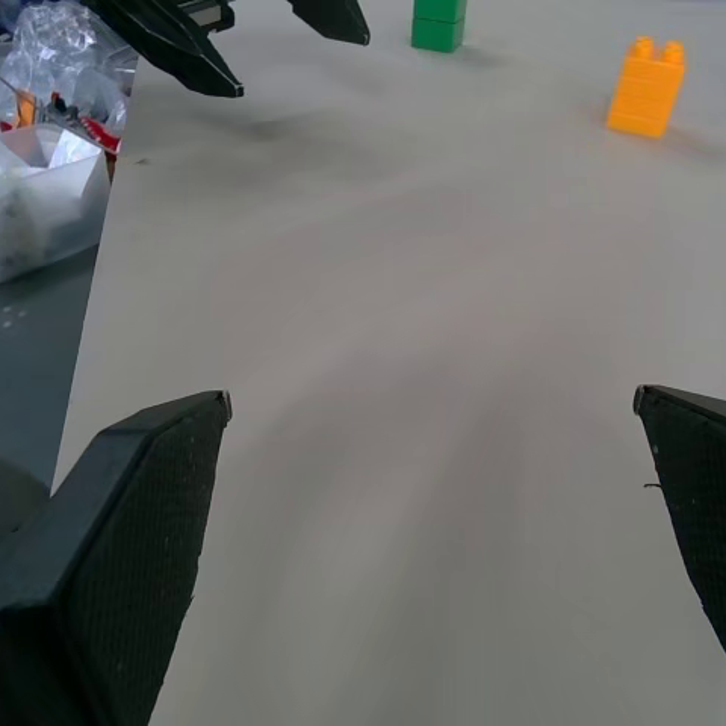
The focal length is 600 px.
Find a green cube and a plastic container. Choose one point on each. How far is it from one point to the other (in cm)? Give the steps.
Green cube: at (439, 26), depth ≈ 41.2 cm
Plastic container: at (17, 195), depth ≈ 118.7 cm
Gap across the image ≈ 80.8 cm
Depth gap = 118.7 - 41.2 = 77.5 cm
Total distance = √(gap across the image² + depth gap²) = √(80.8² + 77.5²) = 112.0 cm
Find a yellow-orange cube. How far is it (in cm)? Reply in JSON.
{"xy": [648, 89], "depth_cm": 31.6}
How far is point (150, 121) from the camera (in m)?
0.294
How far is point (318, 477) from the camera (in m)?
0.140
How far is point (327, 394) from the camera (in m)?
0.163
